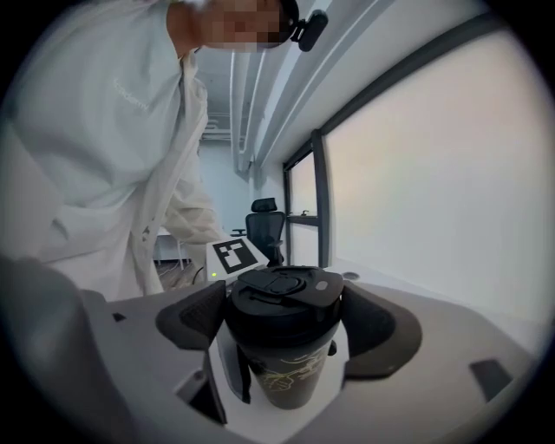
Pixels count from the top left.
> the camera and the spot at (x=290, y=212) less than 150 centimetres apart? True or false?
False
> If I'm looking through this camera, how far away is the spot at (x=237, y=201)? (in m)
About 3.047 metres
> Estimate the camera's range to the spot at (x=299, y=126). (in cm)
About 111.9 centimetres
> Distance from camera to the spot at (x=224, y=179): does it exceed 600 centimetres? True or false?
False
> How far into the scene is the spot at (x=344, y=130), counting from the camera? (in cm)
About 88.2 centimetres
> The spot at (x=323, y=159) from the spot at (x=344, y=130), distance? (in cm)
About 32.8 centimetres
